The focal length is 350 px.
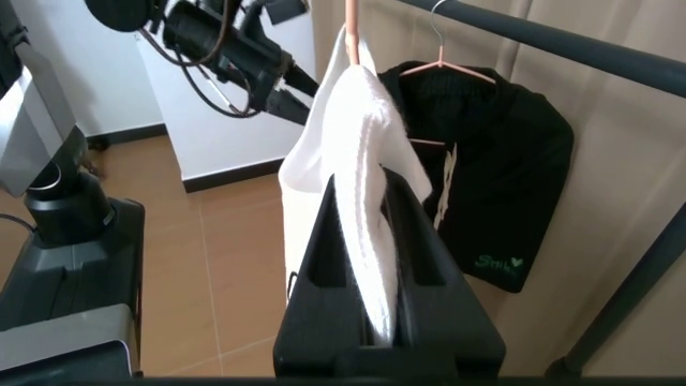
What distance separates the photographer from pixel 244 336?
129.2cm

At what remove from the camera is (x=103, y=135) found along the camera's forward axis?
234.2cm

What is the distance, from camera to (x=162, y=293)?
1429 mm

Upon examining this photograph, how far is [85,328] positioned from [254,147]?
5.694 ft

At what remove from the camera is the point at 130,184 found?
2.021 metres

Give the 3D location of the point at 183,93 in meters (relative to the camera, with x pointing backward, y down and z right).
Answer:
(-1.748, -0.504, -0.801)

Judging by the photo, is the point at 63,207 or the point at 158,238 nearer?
the point at 63,207

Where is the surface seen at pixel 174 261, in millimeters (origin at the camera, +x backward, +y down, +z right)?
(-1569, 314, -763)

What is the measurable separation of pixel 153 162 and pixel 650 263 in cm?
242.4

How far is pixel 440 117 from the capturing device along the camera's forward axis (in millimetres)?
572

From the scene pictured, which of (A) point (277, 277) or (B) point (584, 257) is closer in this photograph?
(B) point (584, 257)

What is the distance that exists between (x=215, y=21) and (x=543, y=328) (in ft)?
3.060

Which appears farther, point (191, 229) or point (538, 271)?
point (191, 229)

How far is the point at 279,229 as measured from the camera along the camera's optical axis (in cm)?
174.8

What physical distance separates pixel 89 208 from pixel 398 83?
48.0 centimetres

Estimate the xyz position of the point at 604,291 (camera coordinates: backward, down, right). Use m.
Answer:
(-0.648, 0.188, 0.502)

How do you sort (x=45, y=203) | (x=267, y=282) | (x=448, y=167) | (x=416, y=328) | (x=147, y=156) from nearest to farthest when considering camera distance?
(x=416, y=328)
(x=45, y=203)
(x=448, y=167)
(x=267, y=282)
(x=147, y=156)

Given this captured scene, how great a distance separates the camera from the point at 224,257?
1.597m

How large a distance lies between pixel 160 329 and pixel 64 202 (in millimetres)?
1058

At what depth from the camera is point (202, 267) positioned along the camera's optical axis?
154.7 centimetres

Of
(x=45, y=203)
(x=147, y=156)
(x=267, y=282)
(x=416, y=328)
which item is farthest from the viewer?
(x=147, y=156)

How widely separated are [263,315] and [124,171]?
4.695 ft

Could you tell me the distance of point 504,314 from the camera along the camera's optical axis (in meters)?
0.960
